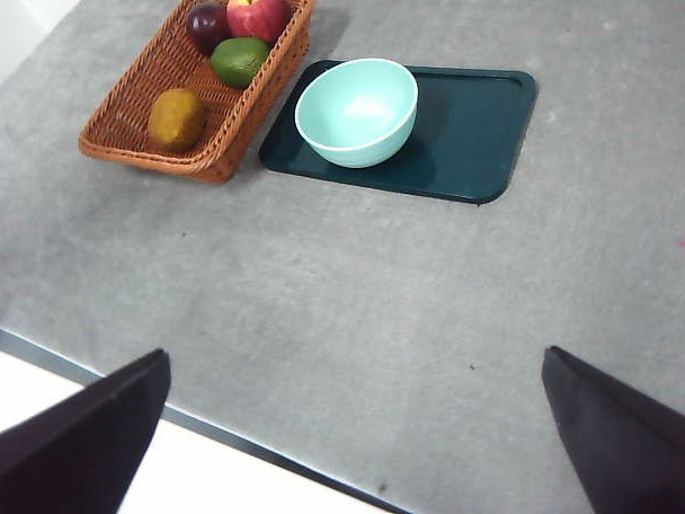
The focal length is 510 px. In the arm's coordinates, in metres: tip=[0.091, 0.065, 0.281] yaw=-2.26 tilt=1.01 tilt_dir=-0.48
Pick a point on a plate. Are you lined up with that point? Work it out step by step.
Plate: pixel (482, 130)
Going straight down, the gripper lands at: (480, 511)
Error right in the image ≈ 0.046 m
Error up in the image ≈ 0.328 m
Image right, in the arm's axes = (cos(yaw), sin(yaw)) = (cos(-2.26), sin(-2.26)) = (-0.636, -0.772)
Image up, in the arm's axes = (-sin(yaw), cos(yaw)) = (0.772, -0.636)
Move = error right × image right + error up × image up = 0.046 × (-0.636, -0.772) + 0.328 × (0.772, -0.636) = (0.224, -0.244) m
Target = tip + move = (0.091, 0.065) + (0.224, -0.244) = (0.315, -0.179) m
Distance to move = √(0.224² + (-0.244)²) = 0.331 m
Lined up (within 0.02 m)? 0.331 ≥ 0.02, so no
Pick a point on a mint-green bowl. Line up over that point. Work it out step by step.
Mint-green bowl: pixel (358, 109)
Going straight down, the gripper lands at: (480, 511)
Error right in the image ≈ -0.074 m
Error up in the image ≈ 0.371 m
Image right, in the arm's axes = (cos(yaw), sin(yaw)) = (cos(-2.26), sin(-2.26)) = (-0.636, -0.772)
Image up, in the arm's axes = (-sin(yaw), cos(yaw)) = (0.772, -0.636)
Move = error right × image right + error up × image up = -0.074 × (-0.636, -0.772) + 0.371 × (0.772, -0.636) = (0.333, -0.179) m
Target = tip + move = (0.091, 0.065) + (0.333, -0.179) = (0.424, -0.114) m
Distance to move = √(0.333² + (-0.179)²) = 0.378 m
Lined up before moving (within 0.02 m)? 0.378 ≥ 0.02, so no
